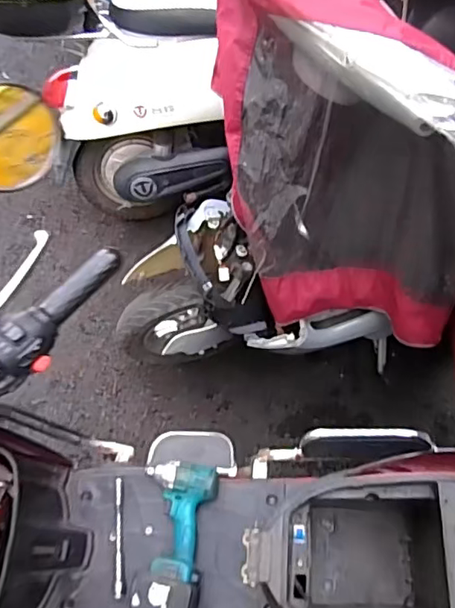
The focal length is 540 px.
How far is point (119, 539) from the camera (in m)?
1.02
